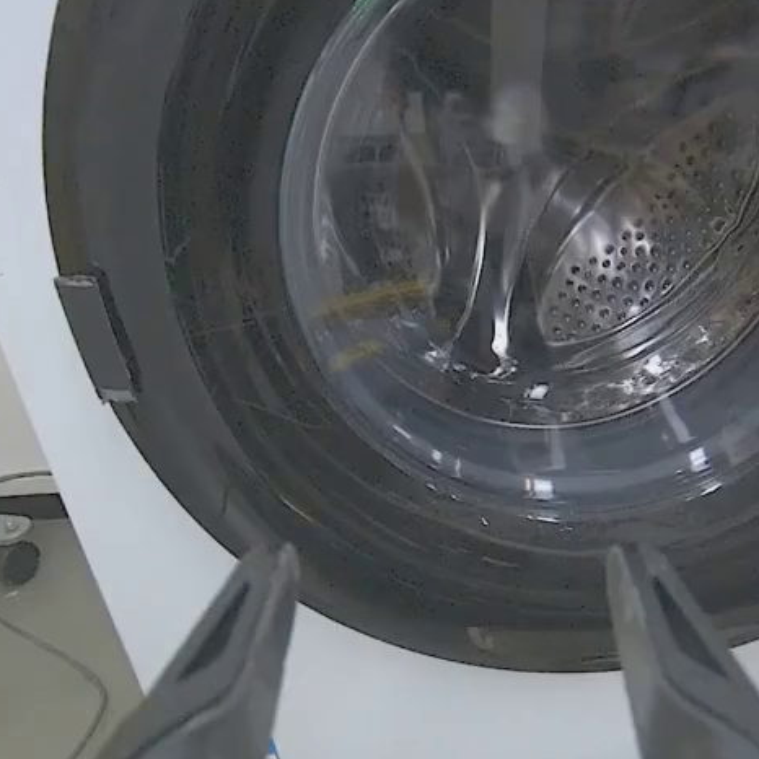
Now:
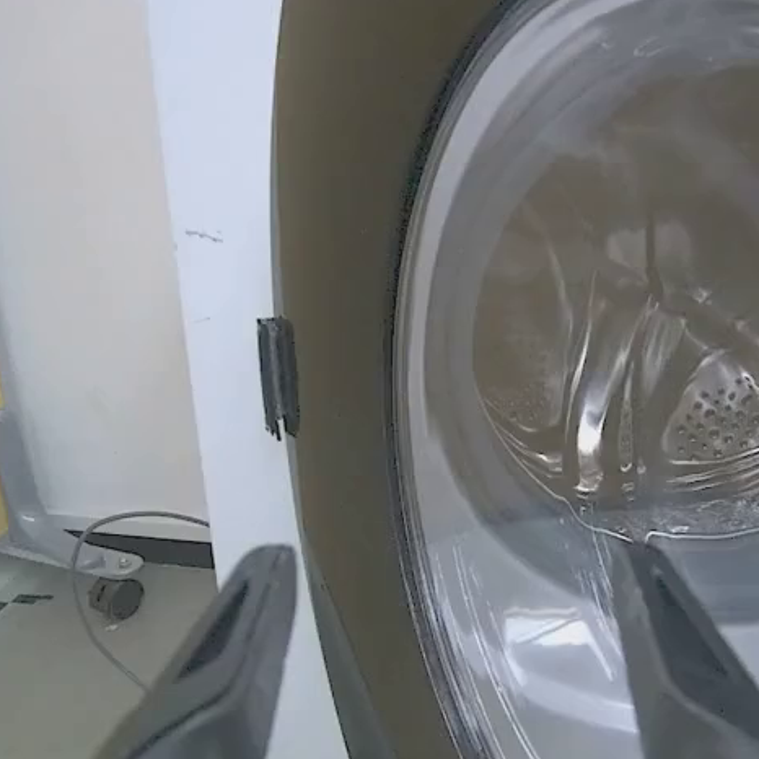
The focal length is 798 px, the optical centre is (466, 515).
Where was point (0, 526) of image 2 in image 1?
out of view
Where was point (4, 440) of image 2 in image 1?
out of view
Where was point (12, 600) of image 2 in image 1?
out of view
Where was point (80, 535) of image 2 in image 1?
out of view
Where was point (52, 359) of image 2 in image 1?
out of view
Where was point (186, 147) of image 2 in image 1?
out of view
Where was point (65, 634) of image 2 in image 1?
out of view
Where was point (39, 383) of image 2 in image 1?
out of view
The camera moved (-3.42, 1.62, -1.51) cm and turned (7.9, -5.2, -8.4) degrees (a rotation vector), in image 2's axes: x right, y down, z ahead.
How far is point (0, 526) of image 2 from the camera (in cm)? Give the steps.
Same point in image 1: out of view, so can't triangulate
Estimated depth ≈ 107.4 cm
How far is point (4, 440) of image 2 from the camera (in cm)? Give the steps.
Same point in image 1: out of view, so can't triangulate
Estimated depth ≈ 104.8 cm
